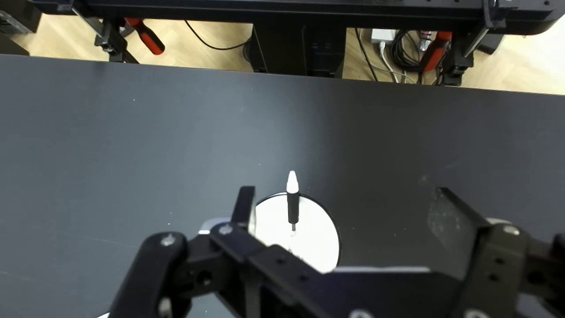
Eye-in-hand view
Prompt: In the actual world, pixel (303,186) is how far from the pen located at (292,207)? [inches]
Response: 3.9 in

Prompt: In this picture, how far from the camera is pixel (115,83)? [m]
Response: 0.461 m

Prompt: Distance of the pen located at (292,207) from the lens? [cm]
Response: 29.1 cm

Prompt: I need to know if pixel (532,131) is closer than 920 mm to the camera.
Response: yes

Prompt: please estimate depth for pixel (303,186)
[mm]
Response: 389 mm

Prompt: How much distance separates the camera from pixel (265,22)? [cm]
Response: 42.7 cm

